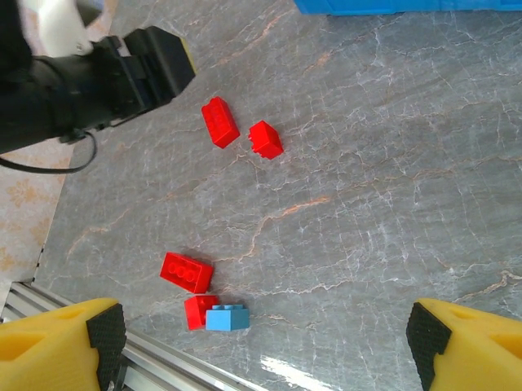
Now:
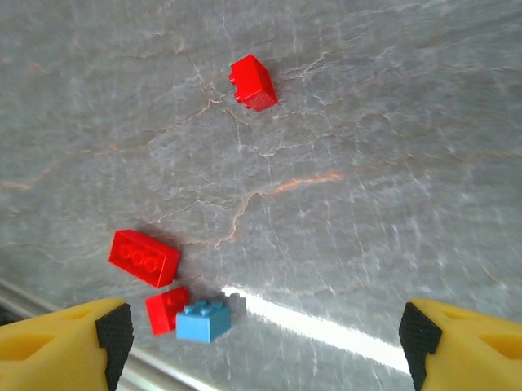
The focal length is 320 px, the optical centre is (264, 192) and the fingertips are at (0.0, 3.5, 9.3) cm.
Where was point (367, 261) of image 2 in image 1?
[350, 261]
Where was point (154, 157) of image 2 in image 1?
[198, 199]
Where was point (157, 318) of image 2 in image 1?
[192, 316]
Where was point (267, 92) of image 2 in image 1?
[274, 144]
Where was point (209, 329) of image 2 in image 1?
[230, 319]
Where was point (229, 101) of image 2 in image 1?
[251, 154]
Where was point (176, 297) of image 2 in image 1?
[208, 300]
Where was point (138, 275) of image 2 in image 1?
[180, 285]
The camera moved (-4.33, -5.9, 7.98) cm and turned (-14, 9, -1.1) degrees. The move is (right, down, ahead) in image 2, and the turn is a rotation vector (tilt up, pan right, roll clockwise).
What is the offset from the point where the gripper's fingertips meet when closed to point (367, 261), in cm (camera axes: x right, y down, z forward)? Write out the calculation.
Same point in image 1: (350, 261)
Lens distortion: small
Corrected for the turn = (350, 261) rotated by (14, -9, 1.1) degrees = (296, 182)
Shift in y = 182 - 261 = -79 px
Pixels from centre = 182 - 192 = -10 px
Depth = (focal length × move down - pixels from centre × move ahead) / shift = (320 × (-5.9) - (-10) × 7.98) / (-79) = (-1888 - (-79.8)) / (-79) = -1808.2 / (-79) = 22.9 cm
Right of the camera = (x - centre x) × depth / focal length = (367 - 264) × 22.9 / 320 = 7.4 cm
Down from the camera = (y - centre y) × depth / focal length = (261 - 192) × 22.9 / 320 = 4.9 cm
Offset = (right, down, depth) - fingertips = (7.4, 4.9, 22.9) - (0.0, 3.5, 9.3) = (7.4, 1.4, 13.6) cm
Between the fingers? no
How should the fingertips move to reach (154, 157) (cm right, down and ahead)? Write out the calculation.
Same point in image 1: (198, 199)
Lens distortion: small
Corrected for the turn = (198, 199) rotated by (14, -9, 1.1) degrees = (141, 116)
Shift in y = 116 - 157 = -41 px
Pixels from centre = 116 - 192 = -76 px
Depth = (focal length × move down - pixels from centre × move ahead) / shift = (320 × (-5.9) - (-76) × 7.98) / (-41) = (-1888 - (-606.48)) / (-41) = -1281.52 / (-41) = 31.3 cm
Right of the camera = (x - centre x) × depth / focal length = (154 - 264) × 31.3 / 320 = -10.8 cm
Down from the camera = (y - centre y) × depth / focal length = (157 - 192) × 31.3 / 320 = -3.4 cm
Offset = (right, down, depth) - fingertips = (-10.8, -3.4, 31.3) - (0.0, 3.5, 9.3) = (-10.8, -6.9, 22.0) cm
Between the fingers? no
